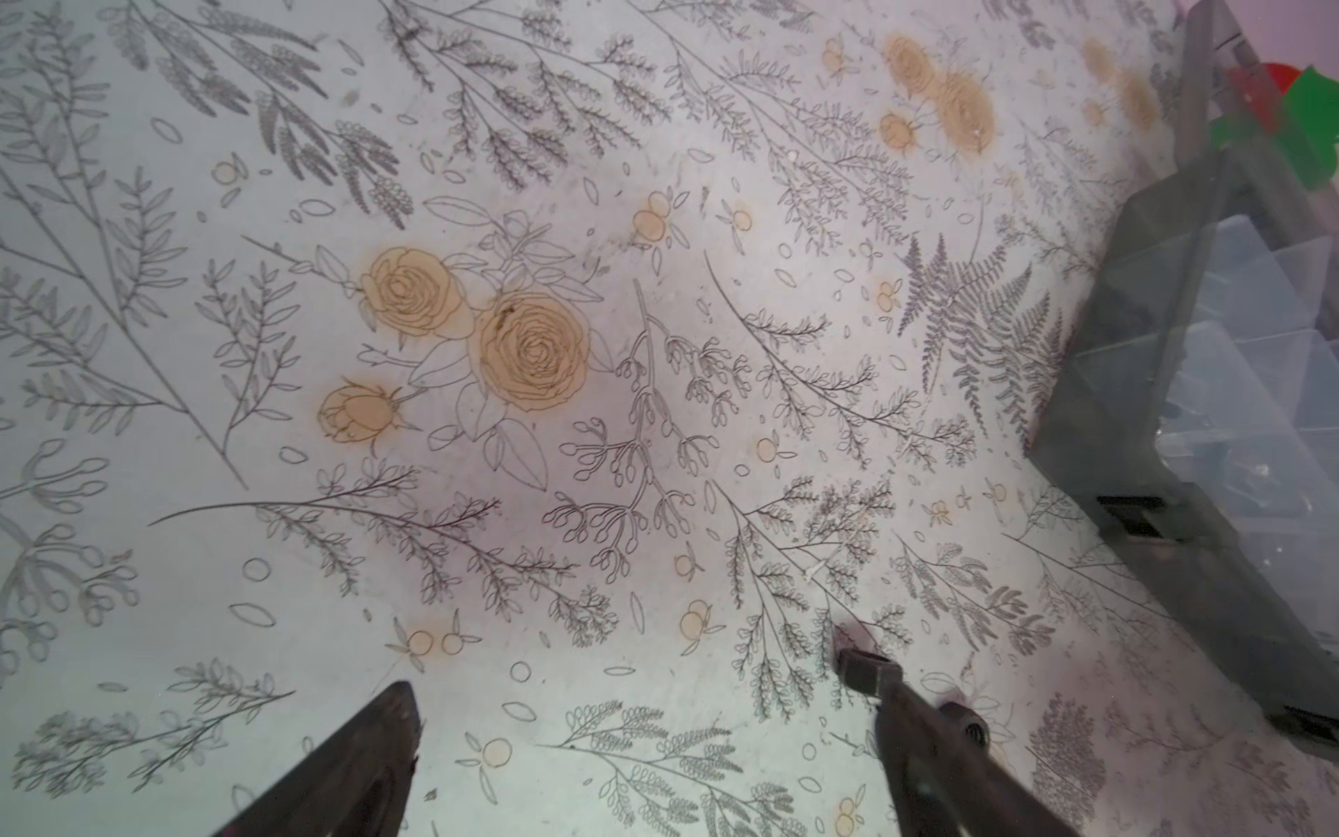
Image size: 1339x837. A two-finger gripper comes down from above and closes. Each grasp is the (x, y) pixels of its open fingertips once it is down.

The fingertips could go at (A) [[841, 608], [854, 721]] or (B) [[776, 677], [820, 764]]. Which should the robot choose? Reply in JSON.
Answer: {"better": "A", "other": "misses"}

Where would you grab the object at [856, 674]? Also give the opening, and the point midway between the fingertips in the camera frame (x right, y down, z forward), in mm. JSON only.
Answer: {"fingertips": [[802, 707], [892, 615]], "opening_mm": 54, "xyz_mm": [79, 82, 188]}

